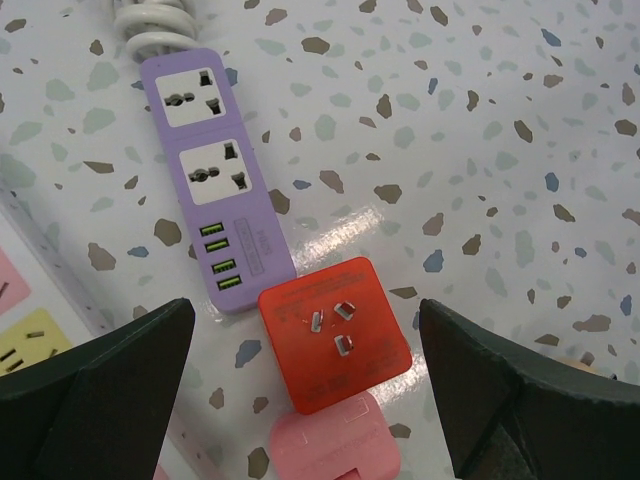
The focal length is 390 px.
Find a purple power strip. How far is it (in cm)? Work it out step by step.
Position in the image: (241, 249)
Edges: (177, 190), (257, 164)
Apparent span = sqrt((257 - 177)**2 + (190 - 164)**2) = 84 px
Real span ~ 4.7 cm
Depth = focal length * real span / apparent span = 390 * 4.7 / 84 = 21.8 cm
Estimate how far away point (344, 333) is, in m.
0.183
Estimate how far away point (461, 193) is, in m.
0.282
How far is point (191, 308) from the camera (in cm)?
15.0
